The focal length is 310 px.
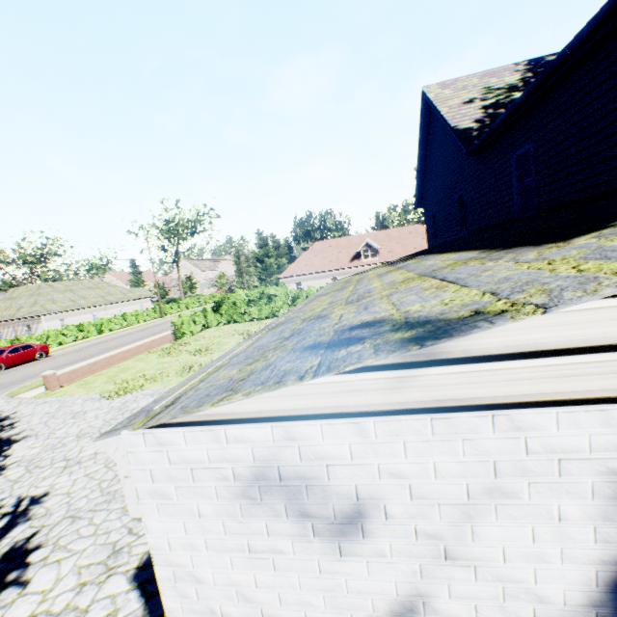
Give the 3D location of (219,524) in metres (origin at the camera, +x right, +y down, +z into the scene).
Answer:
(-0.36, 0.88, 1.26)

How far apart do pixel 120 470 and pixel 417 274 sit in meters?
2.92

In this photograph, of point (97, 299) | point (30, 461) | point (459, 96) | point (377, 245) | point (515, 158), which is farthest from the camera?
point (97, 299)

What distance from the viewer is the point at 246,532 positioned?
4.06 ft

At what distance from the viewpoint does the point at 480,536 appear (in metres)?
1.07

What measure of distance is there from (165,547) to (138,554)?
16.6ft

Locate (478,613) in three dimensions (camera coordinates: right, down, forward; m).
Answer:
(0.61, 1.10, 1.11)

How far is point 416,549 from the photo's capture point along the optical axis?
3.66 feet

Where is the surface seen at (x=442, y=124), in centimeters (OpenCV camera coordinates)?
(577, -793, 1332)

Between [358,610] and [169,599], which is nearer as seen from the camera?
[358,610]

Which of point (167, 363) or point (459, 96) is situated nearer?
point (459, 96)

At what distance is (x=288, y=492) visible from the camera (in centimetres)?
117

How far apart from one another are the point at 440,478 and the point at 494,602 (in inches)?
19.7

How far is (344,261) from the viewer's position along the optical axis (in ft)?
138

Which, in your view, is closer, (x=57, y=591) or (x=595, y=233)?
(x=595, y=233)

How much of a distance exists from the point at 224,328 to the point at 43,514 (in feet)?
70.8

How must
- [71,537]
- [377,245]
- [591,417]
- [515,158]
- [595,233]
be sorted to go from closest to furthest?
[591,417]
[595,233]
[71,537]
[515,158]
[377,245]

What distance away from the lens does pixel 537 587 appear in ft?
3.47

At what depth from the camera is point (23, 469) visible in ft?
26.8

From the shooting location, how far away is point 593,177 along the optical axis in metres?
5.24

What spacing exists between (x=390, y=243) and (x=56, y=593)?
42.8 meters

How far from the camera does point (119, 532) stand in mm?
5422

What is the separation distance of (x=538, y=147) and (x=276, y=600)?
8.78 meters
